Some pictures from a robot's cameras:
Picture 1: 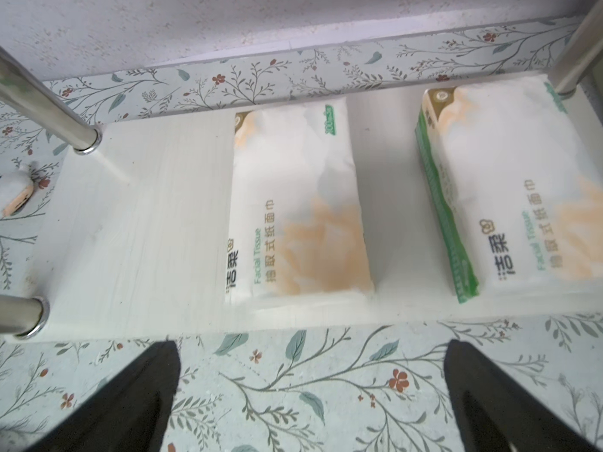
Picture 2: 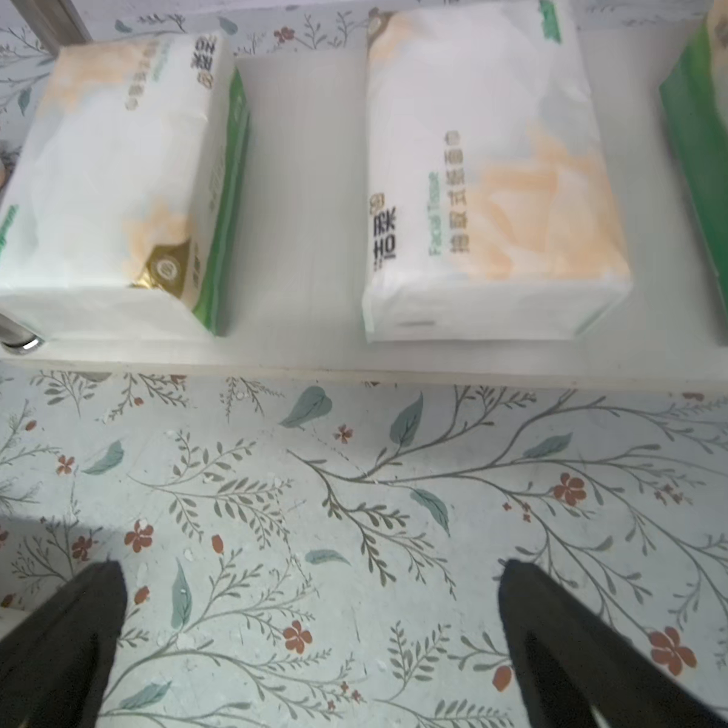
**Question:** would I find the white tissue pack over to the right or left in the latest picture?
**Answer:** right

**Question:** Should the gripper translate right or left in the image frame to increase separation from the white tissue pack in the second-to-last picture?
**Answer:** left

